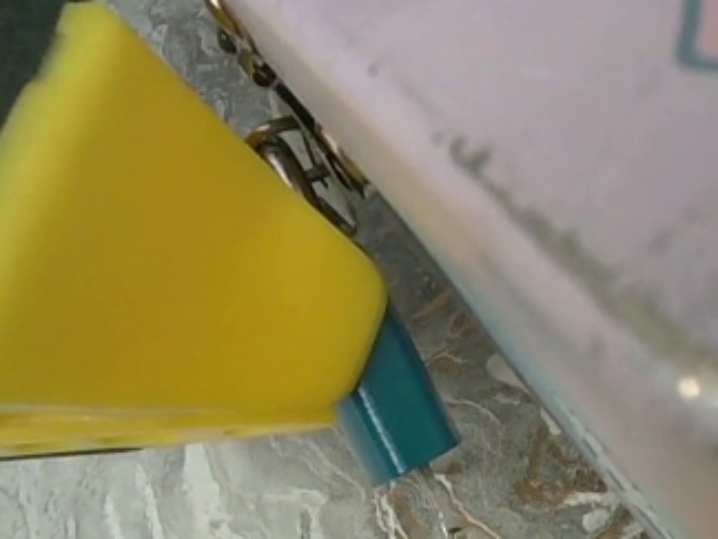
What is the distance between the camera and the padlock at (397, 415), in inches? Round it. 3 in
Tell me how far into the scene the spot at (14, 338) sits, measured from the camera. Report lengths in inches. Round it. 3 in
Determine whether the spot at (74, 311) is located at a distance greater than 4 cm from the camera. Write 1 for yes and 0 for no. 1
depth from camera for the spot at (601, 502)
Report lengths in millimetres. 131 mm
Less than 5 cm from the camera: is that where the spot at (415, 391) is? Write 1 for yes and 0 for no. 0
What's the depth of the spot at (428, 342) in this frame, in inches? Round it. 7 in
